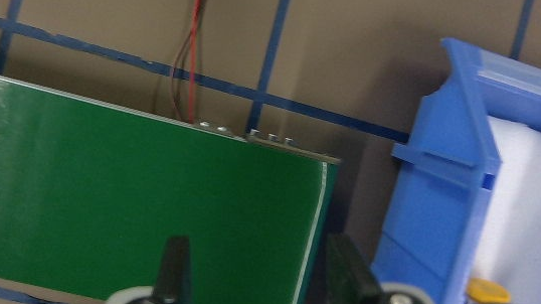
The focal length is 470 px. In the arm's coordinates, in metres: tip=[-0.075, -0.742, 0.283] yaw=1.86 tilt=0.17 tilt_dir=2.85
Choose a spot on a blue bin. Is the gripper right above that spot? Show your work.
Blue bin: pixel (434, 220)
Where the gripper would land: (215, 173)
Offset right in the picture ≈ 0.171 m
Offset up in the picture ≈ -0.042 m
Picture right, in the arm's axes = (cos(yaw), sin(yaw)) = (cos(1.86), sin(1.86)) = (-0.285, 0.958)
Picture up, in the arm's axes = (-sin(yaw), cos(yaw)) = (-0.958, -0.285)
Move = offset right · picture right + offset up · picture up = 0.171 · (-0.285, 0.958) + (-0.042) · (-0.958, -0.285) = (-0.008, 0.176) m
Goal = tip + move = (-0.075, -0.742) + (-0.008, 0.176) = (-0.083, -0.566) m
Length of the move = √((-0.008)² + 0.176²) = 0.176 m
Lined up (within 0.02 m)? 0.176 ≥ 0.02, so no
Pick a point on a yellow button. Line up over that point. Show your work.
Yellow button: pixel (484, 291)
Where the gripper would land: (215, 173)
Offset right in the picture ≈ 0.237 m
Offset up in the picture ≈ -0.115 m
Picture right, in the arm's axes = (cos(yaw), sin(yaw)) = (cos(1.86), sin(1.86)) = (-0.285, 0.958)
Picture up, in the arm's axes = (-sin(yaw), cos(yaw)) = (-0.958, -0.285)
Move = offset right · picture right + offset up · picture up = 0.237 · (-0.285, 0.958) + (-0.115) · (-0.958, -0.285) = (0.043, 0.260) m
Goal = tip + move = (-0.075, -0.742) + (0.043, 0.260) = (-0.032, -0.482) m
Length of the move = √(0.043² + 0.260²) = 0.264 m
Lined up already (within 0.02 m)? 0.264 ≥ 0.02, so no
